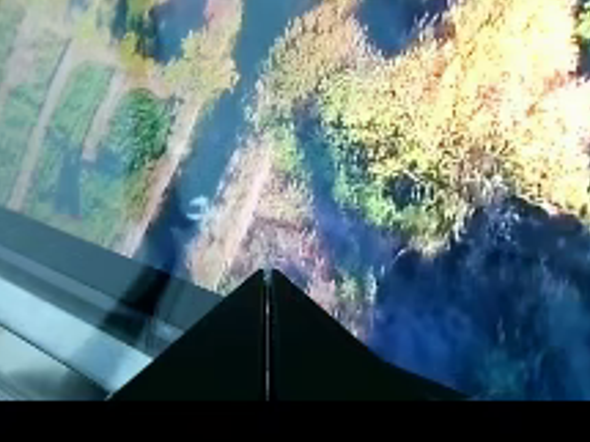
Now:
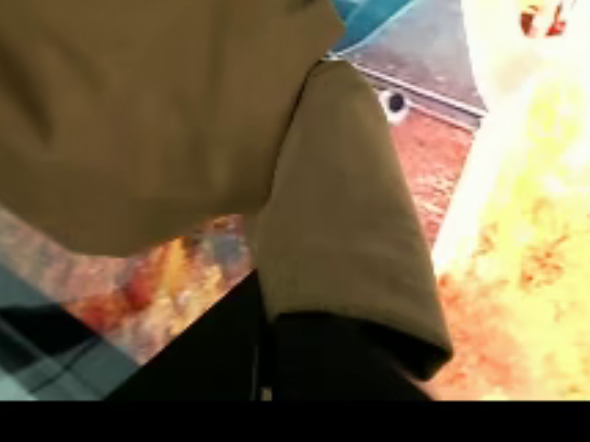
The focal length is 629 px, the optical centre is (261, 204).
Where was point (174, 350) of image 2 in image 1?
on the gripper
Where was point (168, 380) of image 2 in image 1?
on the gripper
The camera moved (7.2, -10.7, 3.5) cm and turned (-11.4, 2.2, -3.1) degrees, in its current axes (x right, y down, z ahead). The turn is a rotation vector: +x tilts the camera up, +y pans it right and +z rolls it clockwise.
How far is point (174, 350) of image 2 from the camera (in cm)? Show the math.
Match in image 1: it moves with the camera, so can't triangulate
Depth by eye ≈ 14.1 cm
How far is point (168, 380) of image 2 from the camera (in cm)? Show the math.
Match in image 1: it moves with the camera, so can't triangulate
Depth by eye ≈ 12.8 cm
